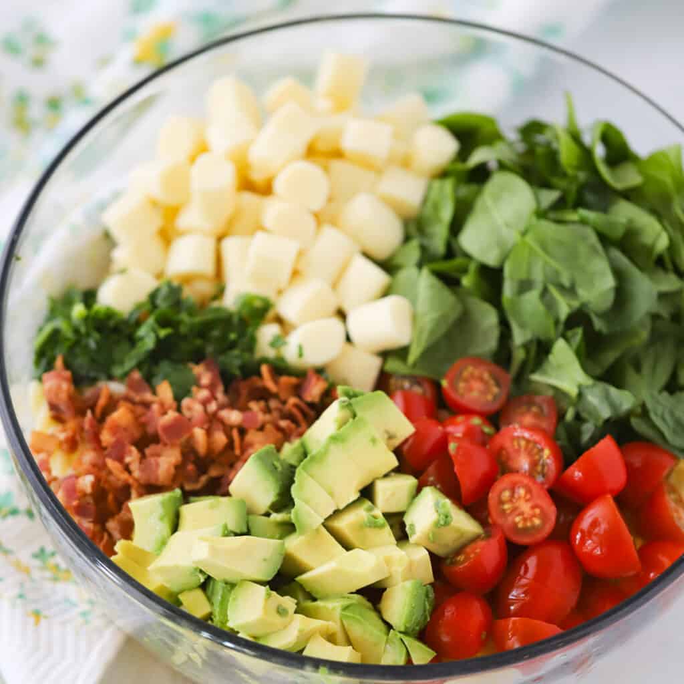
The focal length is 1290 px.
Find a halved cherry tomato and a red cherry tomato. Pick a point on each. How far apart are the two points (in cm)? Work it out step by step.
Halved cherry tomato: pixel (604, 541), depth ~ 41.7 cm
Red cherry tomato: pixel (541, 584), depth ~ 41.4 cm
Gap across the image ~ 2.5 cm
Depth gap = 41.7 - 41.4 = 0.3 cm
Total distance = sqrt(gap across the image**2 + depth gap**2) = sqrt(2.5**2 + 0.3**2) = 2.5 cm
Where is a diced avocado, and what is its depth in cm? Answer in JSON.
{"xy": [238, 558], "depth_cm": 39.7}
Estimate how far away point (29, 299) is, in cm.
50.5
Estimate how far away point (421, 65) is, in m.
0.605
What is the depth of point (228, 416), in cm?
46.4
